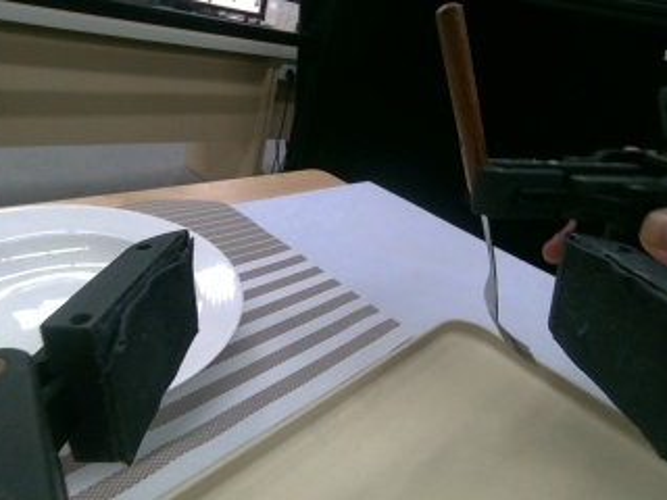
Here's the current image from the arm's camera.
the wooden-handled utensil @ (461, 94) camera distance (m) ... 0.213
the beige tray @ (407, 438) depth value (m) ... 0.274
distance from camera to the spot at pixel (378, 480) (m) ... 0.244
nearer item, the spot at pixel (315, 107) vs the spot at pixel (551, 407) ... spot at pixel (551, 407)
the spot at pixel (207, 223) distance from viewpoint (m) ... 0.455
